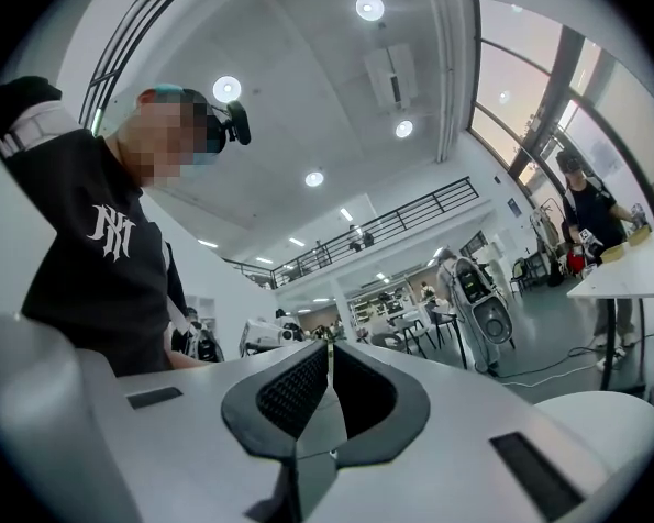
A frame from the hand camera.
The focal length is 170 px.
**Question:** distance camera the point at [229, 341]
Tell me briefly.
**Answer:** About 2.33 m from the camera.

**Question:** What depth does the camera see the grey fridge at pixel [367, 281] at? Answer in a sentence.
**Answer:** I can't see the grey fridge here.

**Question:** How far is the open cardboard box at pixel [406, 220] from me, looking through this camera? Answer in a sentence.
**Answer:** I can't spot any open cardboard box.

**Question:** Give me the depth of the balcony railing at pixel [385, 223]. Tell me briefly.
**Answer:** Approximately 4.86 m.

